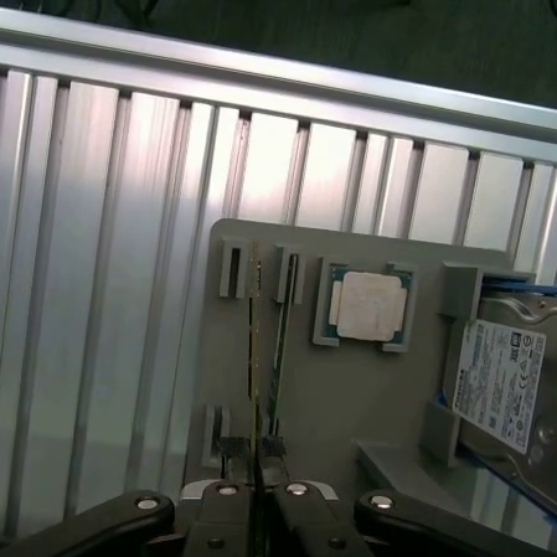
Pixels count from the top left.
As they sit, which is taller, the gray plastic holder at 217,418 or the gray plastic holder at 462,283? the gray plastic holder at 462,283
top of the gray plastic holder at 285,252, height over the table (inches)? 1.1 inches
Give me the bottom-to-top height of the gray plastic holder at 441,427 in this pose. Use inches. 1.7 inches
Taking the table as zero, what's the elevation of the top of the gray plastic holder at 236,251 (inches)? 1.2 inches
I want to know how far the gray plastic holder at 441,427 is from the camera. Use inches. 12.4 inches
